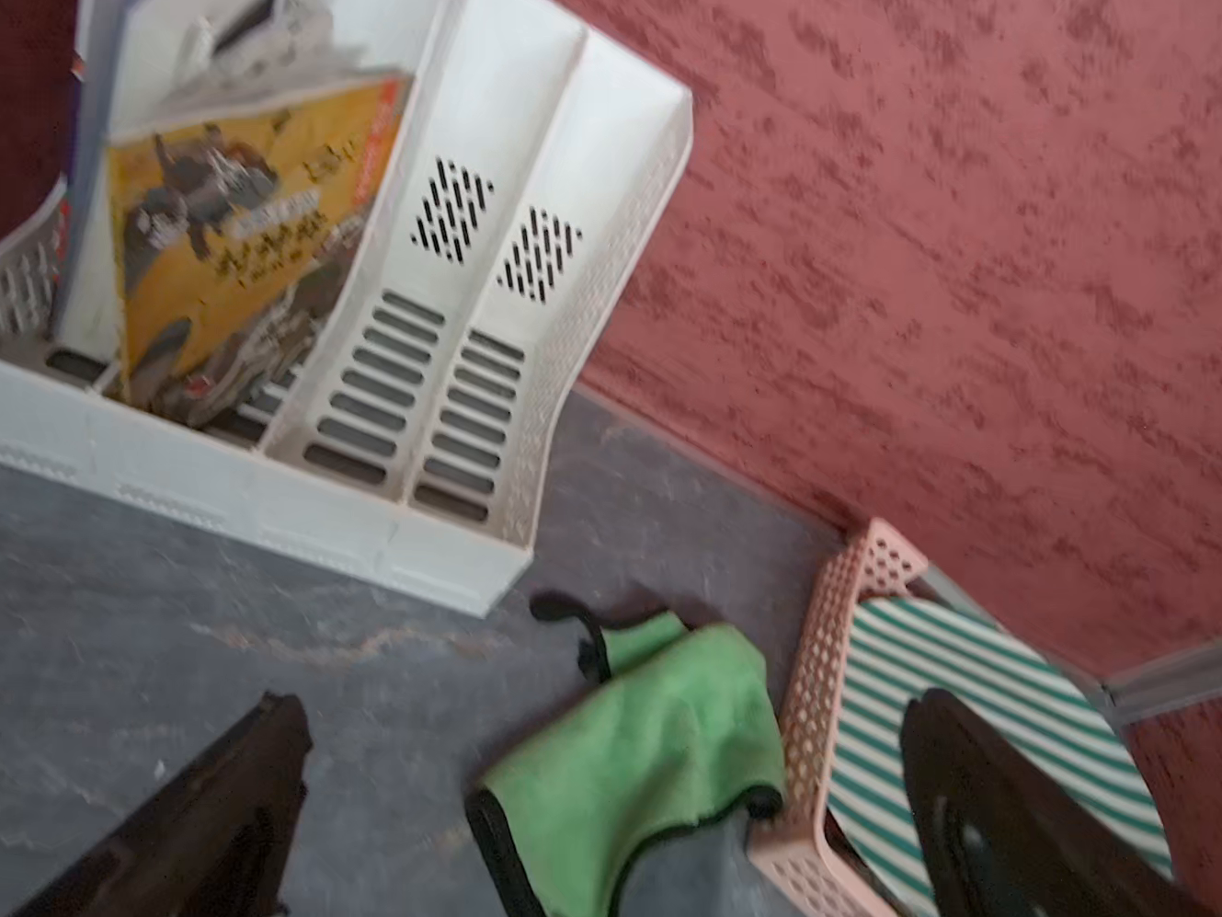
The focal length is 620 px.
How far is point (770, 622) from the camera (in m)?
0.548
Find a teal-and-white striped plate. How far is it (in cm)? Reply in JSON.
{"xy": [920, 648], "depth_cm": 54.7}
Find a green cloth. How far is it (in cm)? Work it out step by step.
Position in the image: (663, 752)
Opposite edges: (507, 757), (782, 798)
Apparent span = √((782 − 507)² + (798 − 757)²) = 278 px
Real span ≈ 18.4 cm
Depth = focal length × real span / apparent span = 620 × 18.4 / 278 = 41.0 cm
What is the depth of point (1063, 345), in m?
0.511
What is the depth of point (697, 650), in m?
0.447
